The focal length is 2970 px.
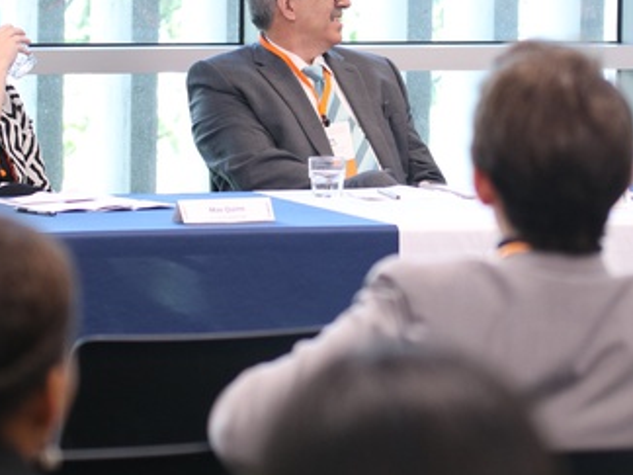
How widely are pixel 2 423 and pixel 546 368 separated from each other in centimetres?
117

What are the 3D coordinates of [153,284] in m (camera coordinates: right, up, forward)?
(-0.34, -0.10, 6.16)

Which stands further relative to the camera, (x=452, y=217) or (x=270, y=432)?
(x=452, y=217)

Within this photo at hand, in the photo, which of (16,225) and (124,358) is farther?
(124,358)

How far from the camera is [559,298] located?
11.3ft

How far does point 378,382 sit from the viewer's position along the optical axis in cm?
135

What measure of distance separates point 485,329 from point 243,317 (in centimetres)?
289

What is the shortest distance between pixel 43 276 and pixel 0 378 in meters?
0.11

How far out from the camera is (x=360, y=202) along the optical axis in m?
7.31

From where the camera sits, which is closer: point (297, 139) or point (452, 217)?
point (452, 217)

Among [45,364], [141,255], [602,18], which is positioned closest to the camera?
[45,364]

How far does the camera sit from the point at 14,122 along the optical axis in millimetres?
8664

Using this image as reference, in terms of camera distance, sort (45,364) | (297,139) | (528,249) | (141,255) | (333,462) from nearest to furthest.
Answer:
(333,462), (45,364), (528,249), (141,255), (297,139)

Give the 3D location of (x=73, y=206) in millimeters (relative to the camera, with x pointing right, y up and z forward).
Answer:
(-558, 72, 6838)

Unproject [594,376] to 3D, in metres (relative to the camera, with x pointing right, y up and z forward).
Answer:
(0.32, -0.16, 3.39)

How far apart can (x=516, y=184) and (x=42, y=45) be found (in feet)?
23.0

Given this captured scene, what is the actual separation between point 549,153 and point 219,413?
0.53 meters

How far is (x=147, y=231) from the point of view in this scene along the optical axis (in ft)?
20.2

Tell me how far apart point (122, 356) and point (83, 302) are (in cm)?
184

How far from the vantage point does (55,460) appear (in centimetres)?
309

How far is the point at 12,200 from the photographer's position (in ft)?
23.4

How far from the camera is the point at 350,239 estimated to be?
637 centimetres

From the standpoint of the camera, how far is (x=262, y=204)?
22.0ft
